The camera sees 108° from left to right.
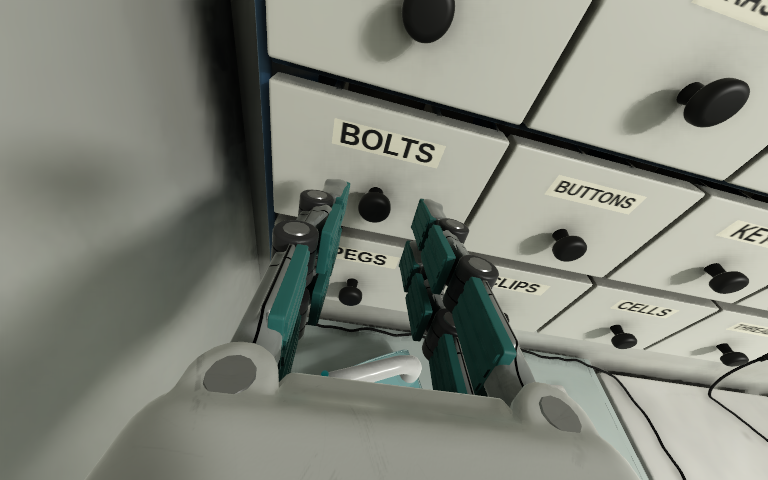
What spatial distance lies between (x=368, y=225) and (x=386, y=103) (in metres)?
0.09

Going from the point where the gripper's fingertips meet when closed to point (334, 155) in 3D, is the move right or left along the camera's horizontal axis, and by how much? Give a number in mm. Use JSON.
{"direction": "left", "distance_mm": 28}

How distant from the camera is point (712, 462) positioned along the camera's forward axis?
64.2 centimetres

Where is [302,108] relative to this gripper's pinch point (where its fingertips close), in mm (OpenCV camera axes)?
(-43, -78, 13)

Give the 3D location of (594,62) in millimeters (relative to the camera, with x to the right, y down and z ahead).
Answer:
(107, -90, 142)

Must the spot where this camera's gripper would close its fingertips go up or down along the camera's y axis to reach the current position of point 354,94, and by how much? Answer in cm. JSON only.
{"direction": "up", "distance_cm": 8.9}

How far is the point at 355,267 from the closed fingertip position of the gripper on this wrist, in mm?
113

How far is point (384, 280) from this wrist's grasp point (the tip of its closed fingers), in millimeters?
126

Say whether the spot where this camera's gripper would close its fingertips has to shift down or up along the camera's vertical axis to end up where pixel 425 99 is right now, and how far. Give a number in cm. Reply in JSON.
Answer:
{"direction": "up", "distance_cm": 8.1}

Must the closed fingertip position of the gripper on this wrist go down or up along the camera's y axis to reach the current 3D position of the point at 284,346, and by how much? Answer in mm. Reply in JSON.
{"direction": "down", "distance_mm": 23}

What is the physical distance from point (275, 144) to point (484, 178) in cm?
13.9

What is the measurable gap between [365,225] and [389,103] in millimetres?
90

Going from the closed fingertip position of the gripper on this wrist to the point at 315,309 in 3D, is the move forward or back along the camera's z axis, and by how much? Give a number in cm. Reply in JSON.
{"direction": "back", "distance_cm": 3.3}

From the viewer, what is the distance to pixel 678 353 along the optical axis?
353mm

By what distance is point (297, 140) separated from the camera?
0.574 feet

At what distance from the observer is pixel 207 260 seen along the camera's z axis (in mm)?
323

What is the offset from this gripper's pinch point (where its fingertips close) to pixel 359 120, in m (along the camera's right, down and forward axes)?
(-0.011, -0.073, 0.017)

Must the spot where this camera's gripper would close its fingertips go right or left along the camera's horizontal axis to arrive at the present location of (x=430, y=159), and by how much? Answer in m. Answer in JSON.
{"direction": "right", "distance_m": 0.034}

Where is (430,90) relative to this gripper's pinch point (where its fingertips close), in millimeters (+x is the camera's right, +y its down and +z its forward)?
(30, -84, 4)

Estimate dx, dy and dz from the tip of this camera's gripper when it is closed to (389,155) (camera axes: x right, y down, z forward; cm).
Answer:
(0.8, -5.7, 3.1)
